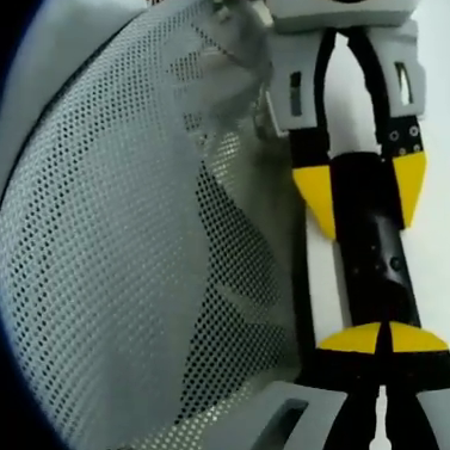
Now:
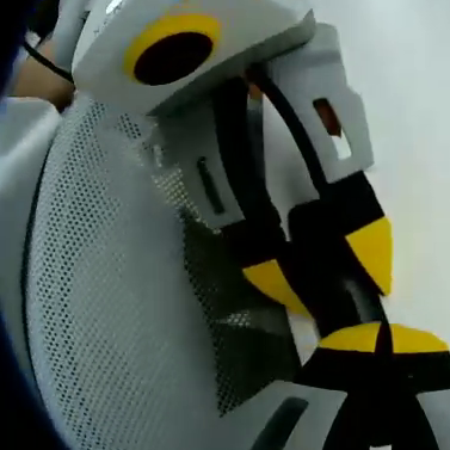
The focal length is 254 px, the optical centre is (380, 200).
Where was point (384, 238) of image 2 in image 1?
[420, 171]
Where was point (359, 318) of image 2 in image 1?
[381, 249]
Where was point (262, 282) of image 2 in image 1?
[305, 186]
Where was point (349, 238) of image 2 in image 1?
[395, 160]
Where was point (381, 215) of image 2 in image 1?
[422, 150]
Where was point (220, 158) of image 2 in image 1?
[313, 77]
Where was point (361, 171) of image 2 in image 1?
[414, 116]
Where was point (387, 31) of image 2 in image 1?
[419, 53]
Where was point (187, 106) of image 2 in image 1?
[300, 33]
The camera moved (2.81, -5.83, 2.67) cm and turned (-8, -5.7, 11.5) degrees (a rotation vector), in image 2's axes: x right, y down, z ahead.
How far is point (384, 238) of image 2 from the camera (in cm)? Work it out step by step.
Match in image 1: (420, 171)
Lens distortion: small
Corrected for the turn = (420, 171) rotated by (8, 5.7, -11.5) degrees = (437, 123)
Disparity in y = 123 - 238 = -115 px
Pixels from centre = 123 - 200 = -77 px
Depth = (focal length * move down - pixels from centre * move ahead) / disparity = (254 * (-5.83) - (-77) * 2.67) / (-115) = (-1480.82 - (-205.59)) / (-115) = -1275.23 / (-115) = 11.1 cm
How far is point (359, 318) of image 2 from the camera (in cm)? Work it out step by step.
Match in image 1: (381, 249)
Lens distortion: too large to triangulate
Depth by eye: about 12.2 cm
